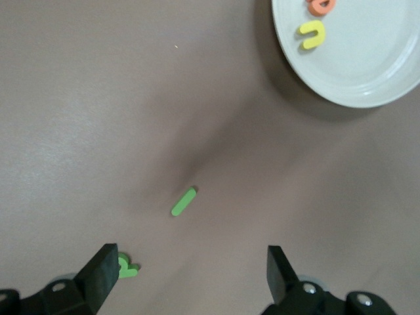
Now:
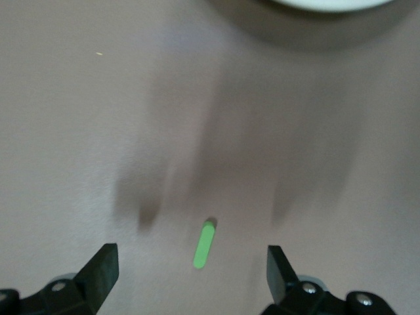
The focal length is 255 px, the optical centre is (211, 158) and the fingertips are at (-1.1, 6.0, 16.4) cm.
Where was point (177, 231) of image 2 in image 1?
[169, 185]
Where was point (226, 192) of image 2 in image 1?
[212, 173]
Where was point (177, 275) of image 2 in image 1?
[156, 214]
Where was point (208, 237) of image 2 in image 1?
[189, 197]
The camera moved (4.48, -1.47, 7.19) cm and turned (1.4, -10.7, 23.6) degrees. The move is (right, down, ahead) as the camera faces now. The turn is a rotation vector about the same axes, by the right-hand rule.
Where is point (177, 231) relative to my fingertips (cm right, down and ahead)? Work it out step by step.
Same point in image 1: (169, 185)
Lens distortion: small
Corrected for the turn = (169, 185) rotated by (-1.4, 10.7, -23.6) degrees = (231, 196)
Shift in x = 231 − 177 = 54 px
Pixels from centre = 231 − 211 = 20 px
Depth = (focal length × move right − pixels from centre × move ahead) ÷ shift = (255 × 4.48 − 20 × 7.19) ÷ 54 = (1142.4 − 143.8) ÷ 54 = 998.6 ÷ 54 = 18.5 cm
Right of the camera = (x − centre x) × depth ÷ focal length = (177 − 211) × 18.5 ÷ 255 = -2.5 cm
Down from the camera = (y − centre y) × depth ÷ focal length = (231 − 158) × 18.5 ÷ 255 = 5.3 cm
Offset = (right, down, depth) − fingertips = (-2.5, 5.3, 18.5) − (-1.1, 6.0, 16.4) = (-1.4, -0.7, 2.1) cm
Would closing now pinch that exact spot? no
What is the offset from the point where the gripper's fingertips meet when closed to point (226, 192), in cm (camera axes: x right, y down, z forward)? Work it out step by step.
Same point in image 1: (212, 173)
Lens distortion: small
Corrected for the turn = (212, 173) rotated by (-1.4, 10.7, -23.6) degrees = (266, 168)
Shift in x = 266 − 226 = 40 px
Pixels from centre = 266 − 211 = 55 px
Depth = (focal length × move right − pixels from centre × move ahead) ÷ shift = (255 × 4.48 − 55 × 7.19) ÷ 40 = (1142.4 − 395.45) ÷ 40 = 746.95 ÷ 40 = 18.7 cm
Right of the camera = (x − centre x) × depth ÷ focal length = (226 − 211) × 18.7 ÷ 255 = 1.1 cm
Down from the camera = (y − centre y) × depth ÷ focal length = (192 − 158) × 18.7 ÷ 255 = 2.5 cm
Offset = (right, down, depth) − fingertips = (1.1, 2.5, 18.7) − (-1.1, 6.0, 16.4) = (2.2, -3.5, 2.3) cm
Would closing now pinch that exact spot? no
